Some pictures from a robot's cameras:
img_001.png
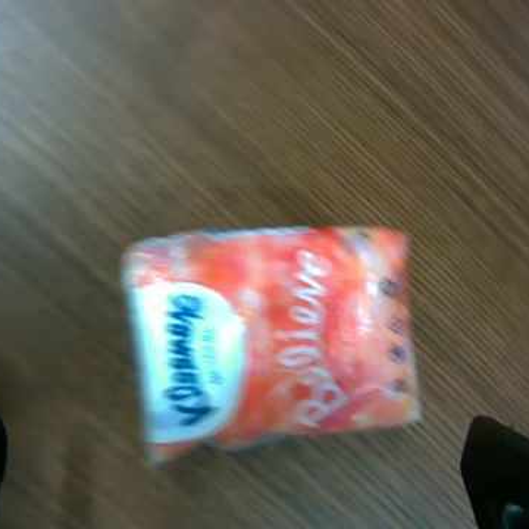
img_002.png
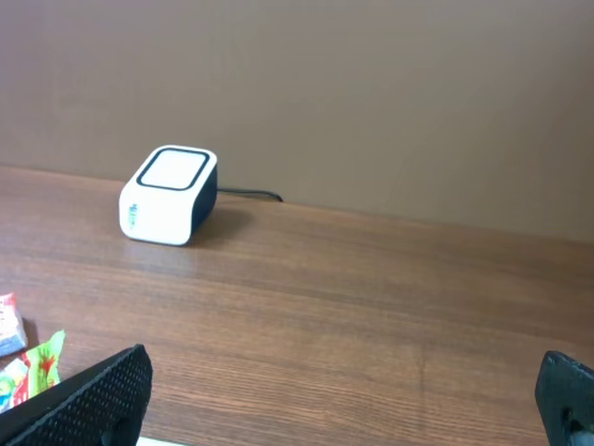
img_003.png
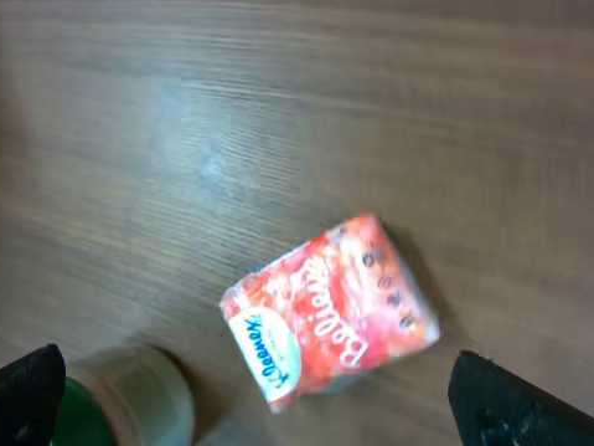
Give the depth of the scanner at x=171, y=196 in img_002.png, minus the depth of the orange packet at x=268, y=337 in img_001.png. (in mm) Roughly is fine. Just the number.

357

